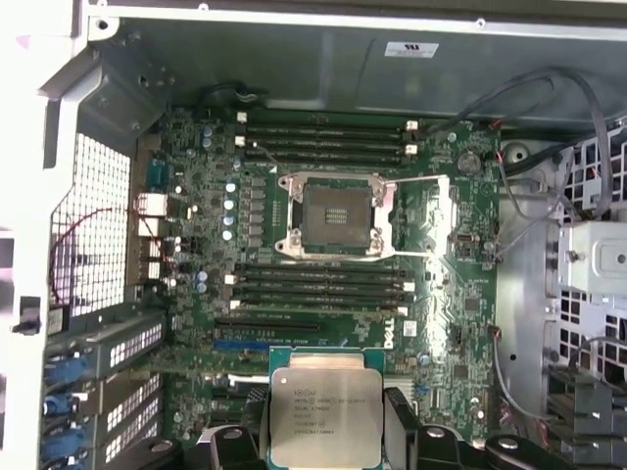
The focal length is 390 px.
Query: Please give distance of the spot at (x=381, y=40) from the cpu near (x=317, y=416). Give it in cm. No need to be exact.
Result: That's roughly 20 centimeters.
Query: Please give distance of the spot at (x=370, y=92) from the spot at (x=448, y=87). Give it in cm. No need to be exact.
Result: That's roughly 6 centimeters.
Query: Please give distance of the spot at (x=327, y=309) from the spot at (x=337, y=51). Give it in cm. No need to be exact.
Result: That's roughly 20 centimeters.
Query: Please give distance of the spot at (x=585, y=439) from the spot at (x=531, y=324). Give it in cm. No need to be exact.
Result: That's roughly 11 centimeters.
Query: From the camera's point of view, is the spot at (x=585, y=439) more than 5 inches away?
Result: Yes
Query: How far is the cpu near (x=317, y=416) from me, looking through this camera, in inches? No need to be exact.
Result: I'd say 6 inches.
